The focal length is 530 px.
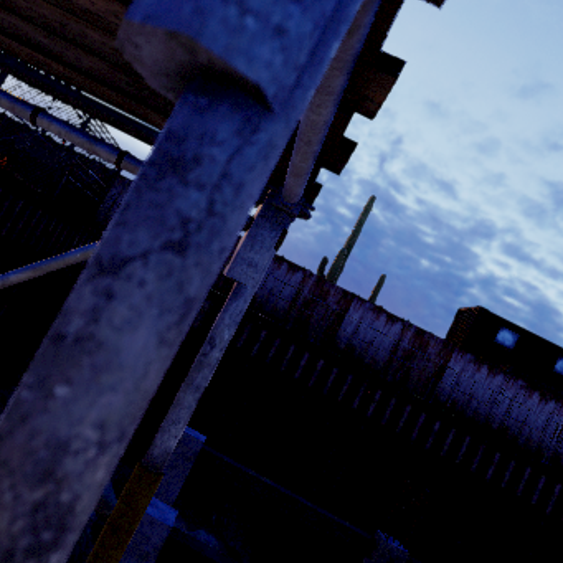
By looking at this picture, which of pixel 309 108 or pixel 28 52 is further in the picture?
pixel 28 52

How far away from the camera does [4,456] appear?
28 cm

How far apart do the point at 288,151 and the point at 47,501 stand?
123 centimetres

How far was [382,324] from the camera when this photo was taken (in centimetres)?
1950

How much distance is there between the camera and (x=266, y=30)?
0.28m

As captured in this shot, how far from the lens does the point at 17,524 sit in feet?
0.91

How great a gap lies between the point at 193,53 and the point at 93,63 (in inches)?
54.3

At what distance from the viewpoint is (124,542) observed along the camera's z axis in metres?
1.71

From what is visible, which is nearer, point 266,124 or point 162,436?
point 266,124

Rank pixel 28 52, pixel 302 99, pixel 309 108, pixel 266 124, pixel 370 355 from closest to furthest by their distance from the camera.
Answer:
1. pixel 266 124
2. pixel 302 99
3. pixel 309 108
4. pixel 28 52
5. pixel 370 355

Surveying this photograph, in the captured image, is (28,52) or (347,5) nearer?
(347,5)

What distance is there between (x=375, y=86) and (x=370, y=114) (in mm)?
103

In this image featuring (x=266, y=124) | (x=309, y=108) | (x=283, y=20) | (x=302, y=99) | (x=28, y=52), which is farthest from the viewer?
(x=28, y=52)

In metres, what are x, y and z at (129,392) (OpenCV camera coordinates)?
(-0.09, 0.06, 0.30)

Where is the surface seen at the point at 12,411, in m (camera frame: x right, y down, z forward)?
(-0.15, 0.07, 0.29)

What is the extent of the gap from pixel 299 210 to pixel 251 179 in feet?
4.69

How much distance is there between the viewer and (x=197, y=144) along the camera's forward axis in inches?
11.8

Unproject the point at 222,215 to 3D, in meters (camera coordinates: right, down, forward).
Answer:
(-0.04, -0.04, 0.31)

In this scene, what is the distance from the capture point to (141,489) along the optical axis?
5.60ft

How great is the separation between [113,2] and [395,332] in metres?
19.1

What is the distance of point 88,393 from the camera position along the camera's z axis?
0.29 m

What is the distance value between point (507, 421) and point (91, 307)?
842 inches

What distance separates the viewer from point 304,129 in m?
1.08
